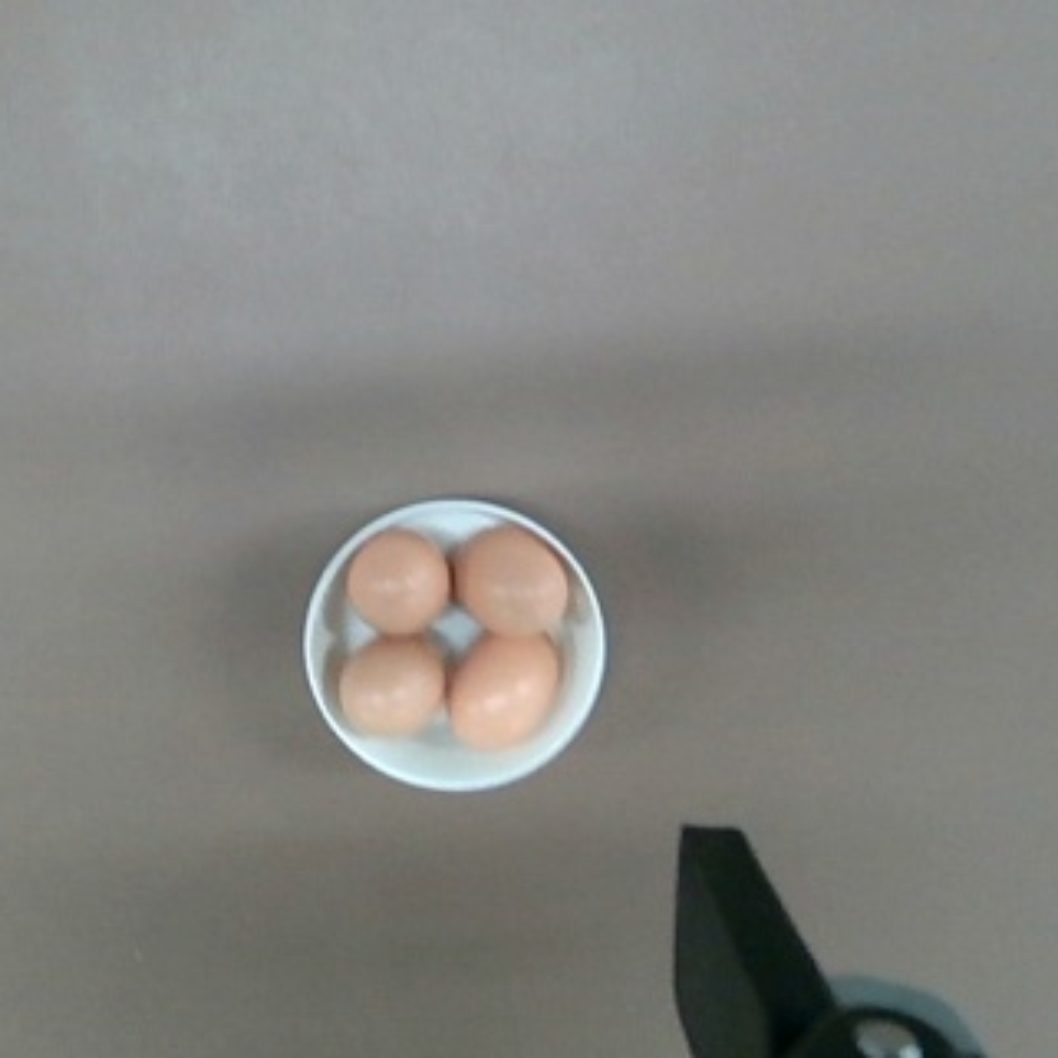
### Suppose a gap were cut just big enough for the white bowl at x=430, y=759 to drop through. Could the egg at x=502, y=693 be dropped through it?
yes

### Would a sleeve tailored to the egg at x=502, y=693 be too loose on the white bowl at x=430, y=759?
no

